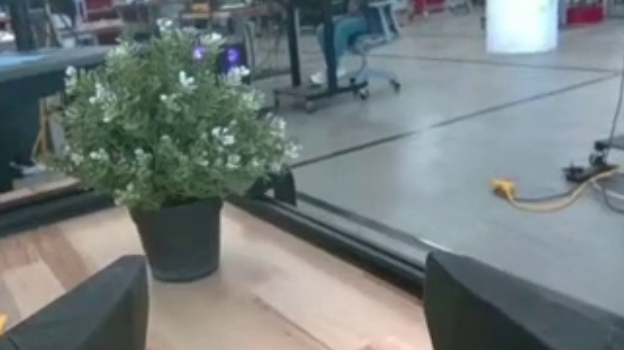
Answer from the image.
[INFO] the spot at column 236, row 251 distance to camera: 61.1 cm
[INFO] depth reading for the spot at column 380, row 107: 490.6 cm
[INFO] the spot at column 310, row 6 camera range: 500.2 cm
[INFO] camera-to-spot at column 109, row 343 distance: 7.9 cm
